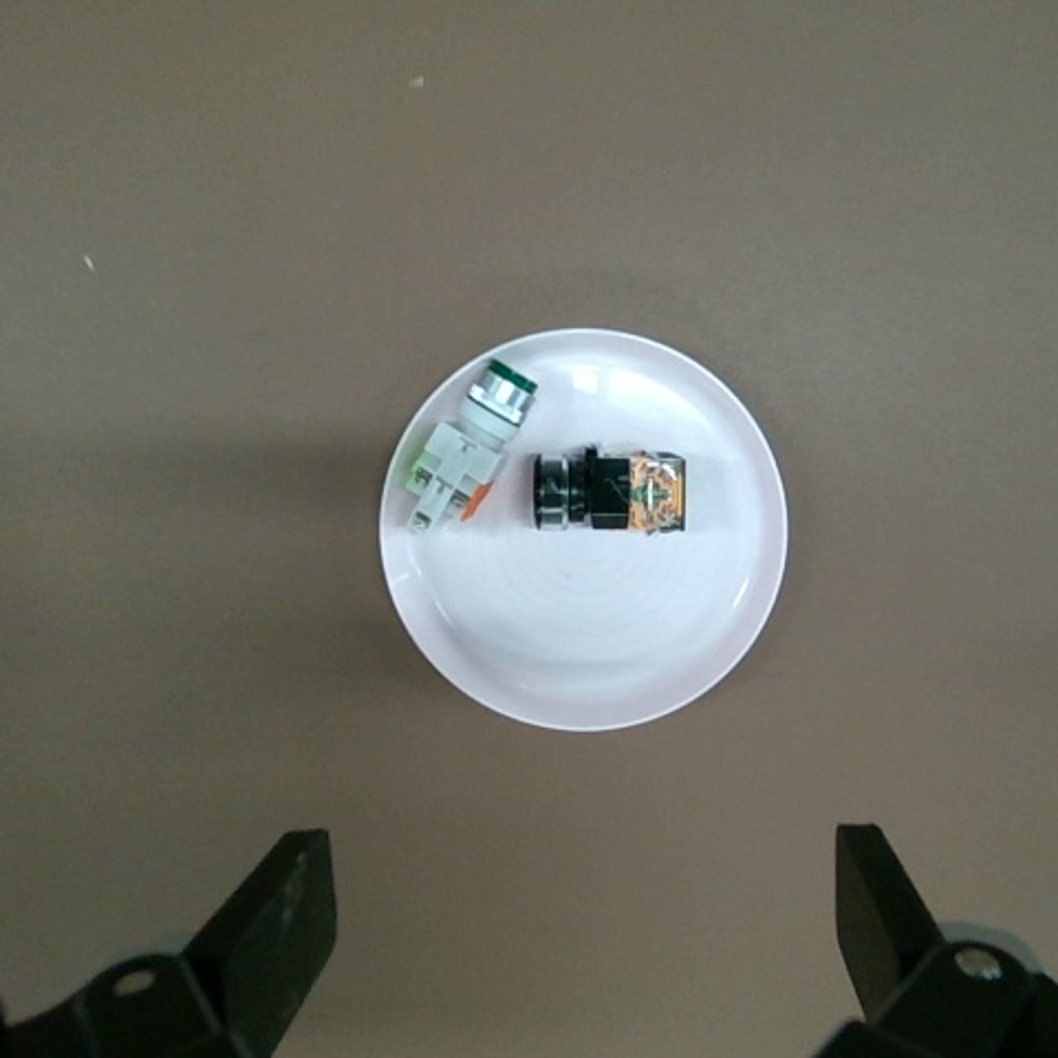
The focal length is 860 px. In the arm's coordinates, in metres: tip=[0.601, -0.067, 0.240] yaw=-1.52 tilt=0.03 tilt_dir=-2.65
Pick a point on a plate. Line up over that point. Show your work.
Plate: at (578, 629)
Where the gripper would land: (605, 584)
Offset right in the picture: about -0.013 m
Offset up in the picture: about -0.022 m
Picture right, in the arm's axes = (cos(yaw), sin(yaw)) = (cos(-1.52), sin(-1.52)) = (0.051, -0.999)
Picture up, in the arm's axes = (-sin(yaw), cos(yaw)) = (0.999, 0.051)
Move = offset right * picture right + offset up * picture up = -0.013 * (0.051, -0.999) + (-0.022) * (0.999, 0.051) = (-0.023, 0.012) m
New position = tip + move = (0.601, -0.067) + (-0.023, 0.012) = (0.578, -0.055) m
Length of the move = sqrt((-0.023)^2 + 0.012^2) = 0.026 m
Lined up before moving (within 0.02 m)? 0.026 >= 0.02, so no
